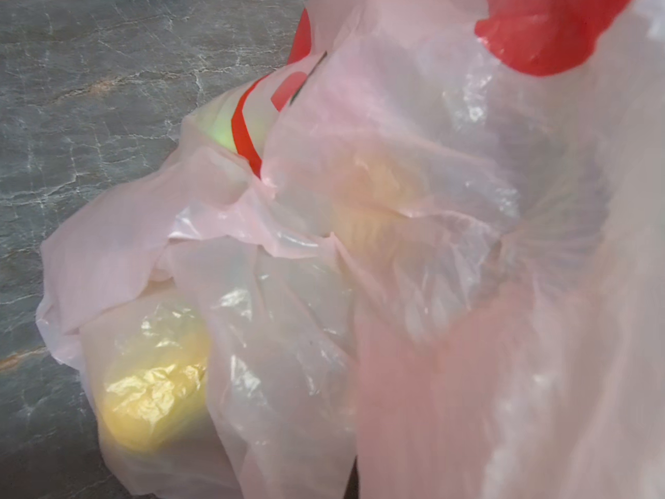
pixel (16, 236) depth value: 21.6 centimeters.
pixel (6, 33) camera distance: 28.3 centimeters.
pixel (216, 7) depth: 32.9 centimeters.
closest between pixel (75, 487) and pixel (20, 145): Pixel (75, 487).
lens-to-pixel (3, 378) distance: 18.4 centimeters.
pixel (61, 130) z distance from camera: 25.2 centimeters.
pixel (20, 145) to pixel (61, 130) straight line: 2.3 centimeters.
